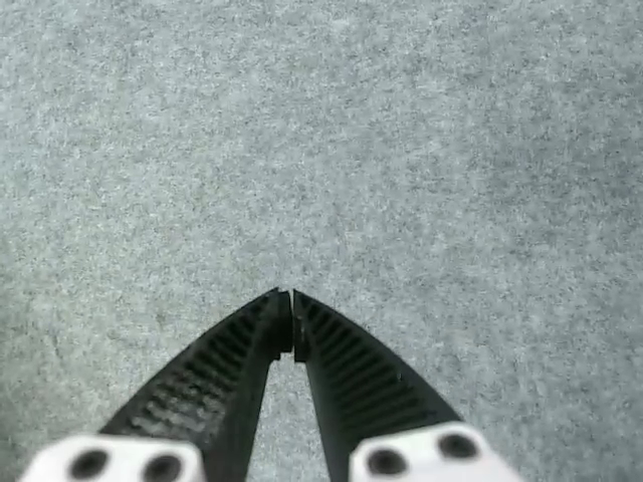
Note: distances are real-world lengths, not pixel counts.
**Question:** Give an estimate of the distance between the spot at (126,324) and the spot at (94,442). No need to be exact. Use a full sentence.
**Answer:** The 3D distance between the spot at (126,324) and the spot at (94,442) comes to 24 centimetres.

**Question:** Ranking the spot at (103,407) and the spot at (413,272) by distance from the camera, which comes out farther? Use a full sentence.
**Answer:** Between the spot at (103,407) and the spot at (413,272), the object deeper in the scene is the spot at (103,407).

**Question:** Tell me how far into the scene the spot at (320,16) sits, measured from the camera. No need to be exact. Use a full sentence.
**Answer:** The distance between the lens and the spot at (320,16) is 28 centimetres.

**Question:** How far does the spot at (482,395) lie from the point of view of this shot? No need to be exact. Use a full sentence.
**Answer:** In camera coordinates, the spot at (482,395) has a depth of 24 centimetres.

**Question:** How far would I have to move to get from the spot at (320,16) to the spot at (103,407) in a straight line? No need to be exact. Use a full sentence.
**Answer:** The 3D distance between the spot at (320,16) and the spot at (103,407) comes to 29 centimetres.

**Question:** Of the spot at (126,324) and the spot at (94,442), is the latter farther from the camera?
**Answer:** nope

**Question:** Distance of the spot at (351,413) relative to the spot at (482,395)? No need to be exact. Use a full sentence.
**Answer:** Measured in 3D, the distance from the spot at (482,395) to the spot at (351,413) is 18 centimetres.

**Question:** Estimate the distance from the camera to the spot at (351,413). No need to be exact. Use a full sentence.
**Answer:** From where the picture was taken, the spot at (351,413) is about 9 centimetres away.

